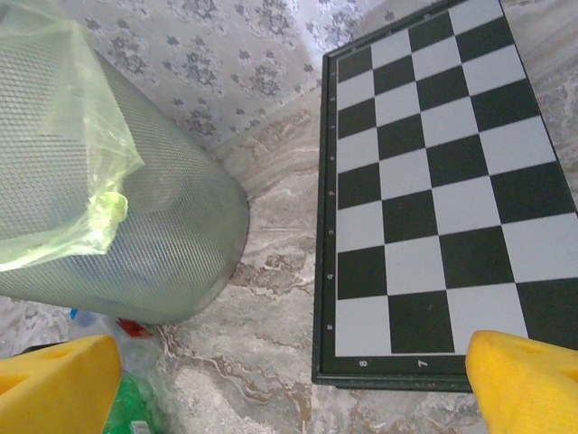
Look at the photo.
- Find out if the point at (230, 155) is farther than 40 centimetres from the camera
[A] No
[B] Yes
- [B] Yes
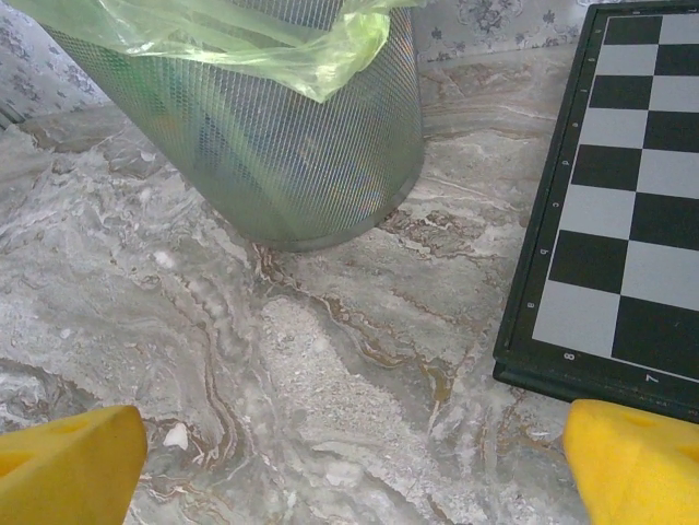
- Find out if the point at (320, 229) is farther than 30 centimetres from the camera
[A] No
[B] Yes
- [B] Yes
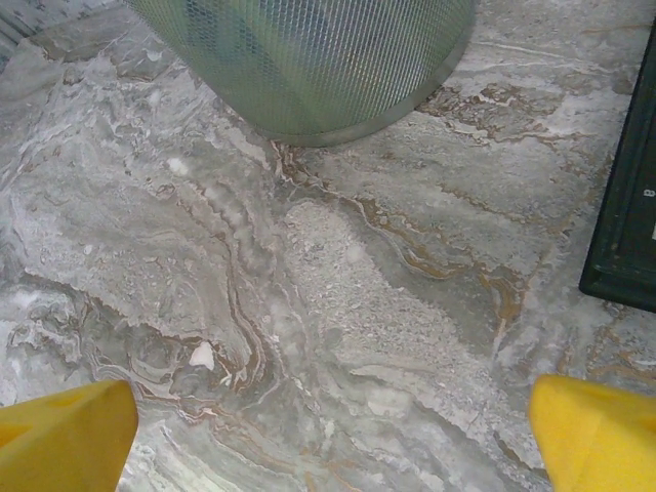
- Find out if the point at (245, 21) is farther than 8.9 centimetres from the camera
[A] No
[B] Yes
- [B] Yes
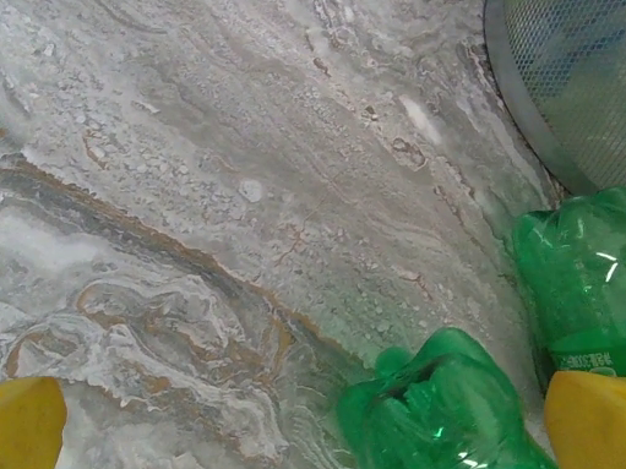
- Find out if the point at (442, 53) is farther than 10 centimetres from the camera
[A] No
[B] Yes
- [B] Yes
